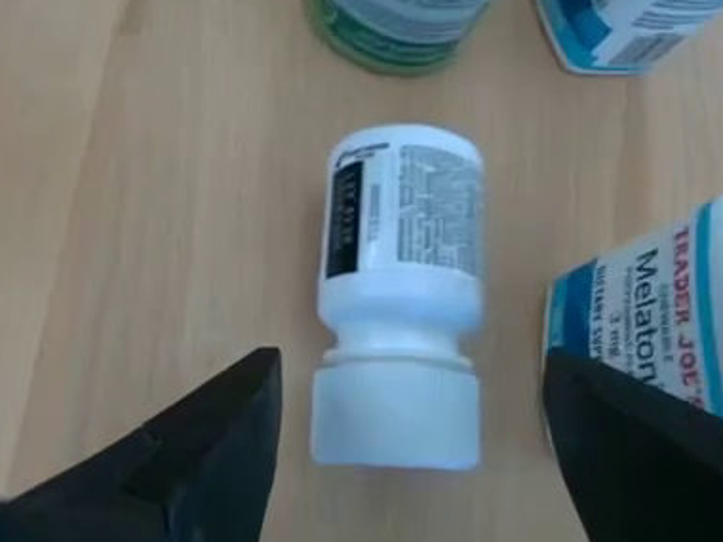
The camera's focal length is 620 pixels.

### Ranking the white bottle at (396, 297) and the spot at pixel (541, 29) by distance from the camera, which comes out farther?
The spot at pixel (541, 29).

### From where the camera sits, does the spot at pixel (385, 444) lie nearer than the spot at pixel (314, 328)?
Yes.

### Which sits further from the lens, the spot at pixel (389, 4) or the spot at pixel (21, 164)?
The spot at pixel (21, 164).

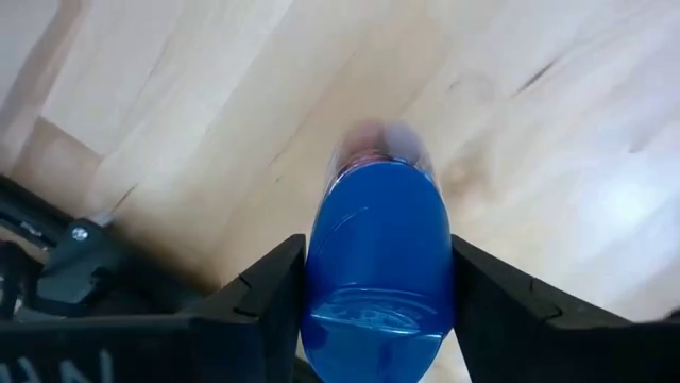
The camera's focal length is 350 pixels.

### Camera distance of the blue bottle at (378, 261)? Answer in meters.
0.082 m.

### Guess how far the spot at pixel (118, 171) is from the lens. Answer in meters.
0.245 m.

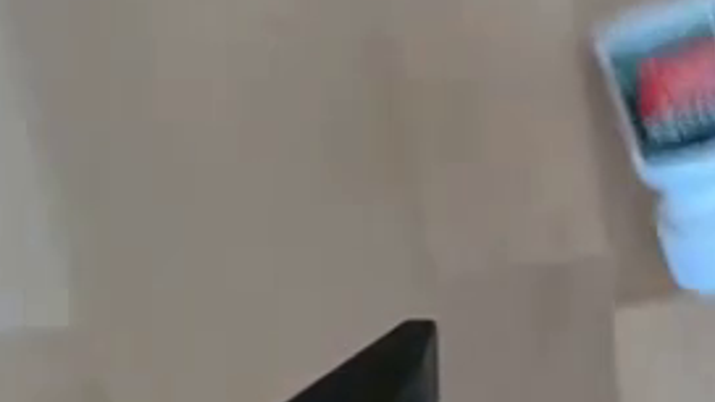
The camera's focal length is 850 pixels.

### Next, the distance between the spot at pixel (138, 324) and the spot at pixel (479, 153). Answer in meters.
0.102 m.

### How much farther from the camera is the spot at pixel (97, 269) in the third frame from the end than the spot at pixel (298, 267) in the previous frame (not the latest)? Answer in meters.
0.181 m.

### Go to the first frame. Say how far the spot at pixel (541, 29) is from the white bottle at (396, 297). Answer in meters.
0.117 m.

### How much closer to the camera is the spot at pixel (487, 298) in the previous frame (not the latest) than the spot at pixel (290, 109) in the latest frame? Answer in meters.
0.145 m.

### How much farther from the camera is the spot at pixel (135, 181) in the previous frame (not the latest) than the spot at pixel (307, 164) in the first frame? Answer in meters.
0.097 m.

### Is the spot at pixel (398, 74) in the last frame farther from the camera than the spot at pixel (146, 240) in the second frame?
No.

